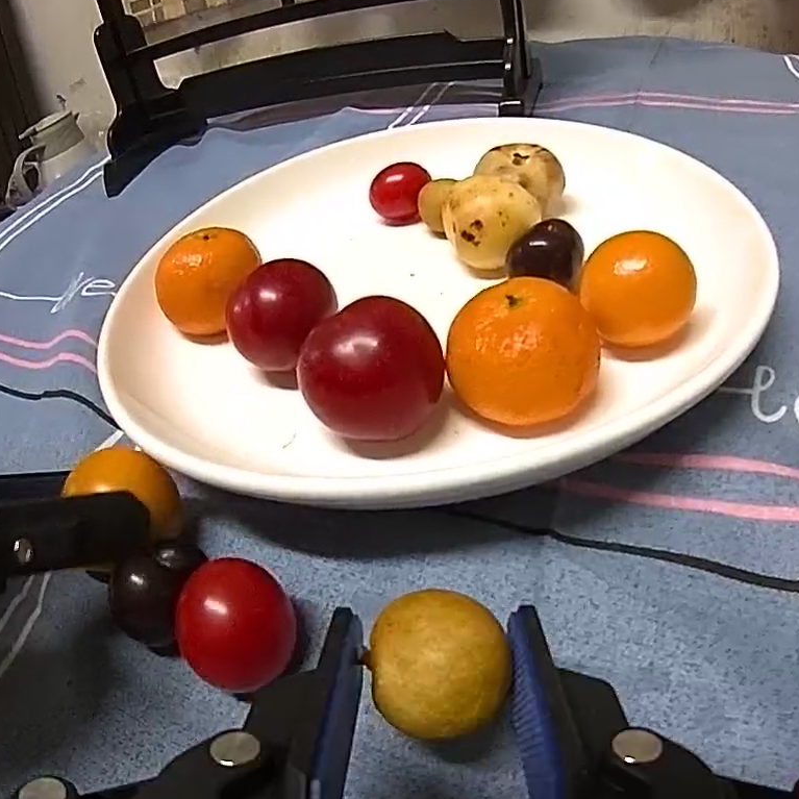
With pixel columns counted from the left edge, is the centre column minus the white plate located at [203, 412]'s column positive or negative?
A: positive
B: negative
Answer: A
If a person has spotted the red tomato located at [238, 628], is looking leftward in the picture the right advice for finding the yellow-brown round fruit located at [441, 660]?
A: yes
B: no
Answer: B
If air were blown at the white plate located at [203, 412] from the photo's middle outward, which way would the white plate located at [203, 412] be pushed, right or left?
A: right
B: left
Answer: B
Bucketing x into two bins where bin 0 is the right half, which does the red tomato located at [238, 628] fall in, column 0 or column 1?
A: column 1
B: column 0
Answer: A
